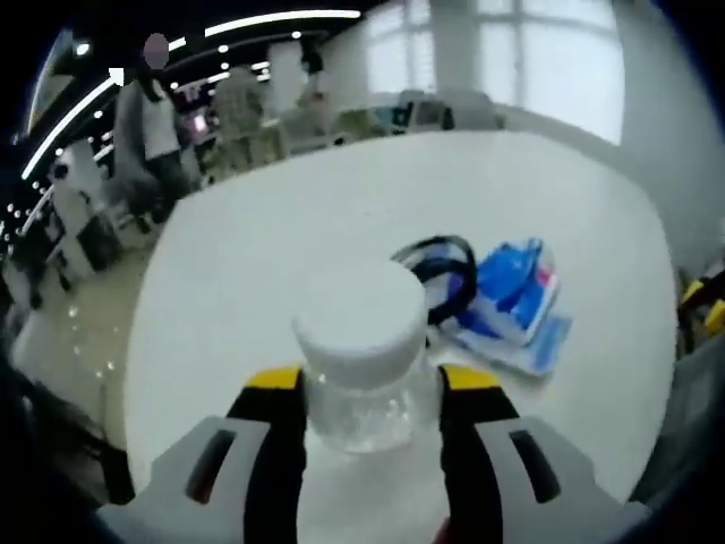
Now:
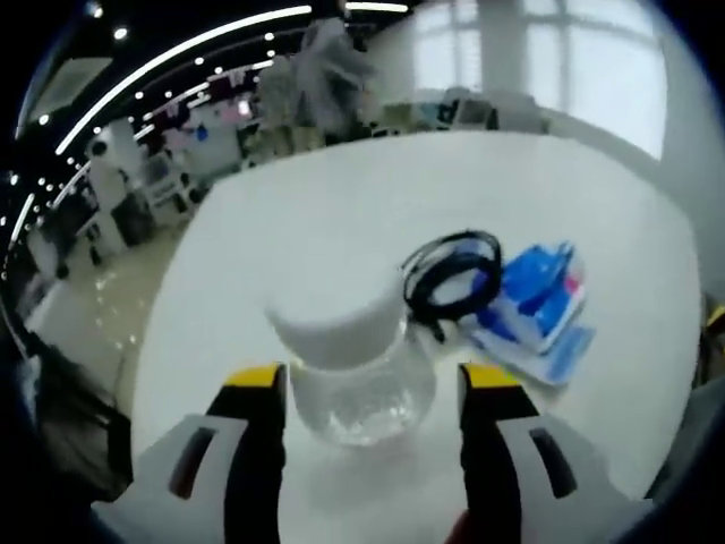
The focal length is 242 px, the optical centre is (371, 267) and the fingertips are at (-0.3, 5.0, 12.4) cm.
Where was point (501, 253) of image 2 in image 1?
[473, 255]
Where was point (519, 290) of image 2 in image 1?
[494, 289]
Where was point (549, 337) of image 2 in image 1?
[530, 329]
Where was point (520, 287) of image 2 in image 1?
[495, 285]
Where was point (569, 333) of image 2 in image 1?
[547, 323]
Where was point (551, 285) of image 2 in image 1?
[525, 280]
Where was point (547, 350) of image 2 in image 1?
[529, 342]
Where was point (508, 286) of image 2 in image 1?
[482, 285]
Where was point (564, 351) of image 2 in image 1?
[545, 341]
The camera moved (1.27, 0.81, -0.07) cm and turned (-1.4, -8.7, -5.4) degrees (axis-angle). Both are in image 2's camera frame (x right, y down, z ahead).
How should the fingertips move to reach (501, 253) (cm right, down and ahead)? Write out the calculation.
In image 1: (473, 255)
Lens distortion: too large to triangulate
Depth ≈ 20.0 cm
Right of the camera ≈ 12.0 cm
Down from the camera ≈ -1.4 cm
Offset = (right, down, depth) - fingertips = (12.0, -1.4, 20.0) - (-0.3, 5.0, 12.4) = (12.3, -6.4, 7.6) cm
Is that point where the fingertips would close? no
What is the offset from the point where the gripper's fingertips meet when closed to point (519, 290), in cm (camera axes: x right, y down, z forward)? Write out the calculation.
In image 1: (494, 289)
Lens distortion: too large to triangulate
Depth ≈ 20.0 cm
Right of the camera ≈ 14.3 cm
Down from the camera ≈ 2.2 cm
Offset = (right, down, depth) - fingertips = (14.3, 2.2, 20.0) - (-0.3, 5.0, 12.4) = (14.6, -2.8, 7.6) cm
Is that point where the fingertips would close? no
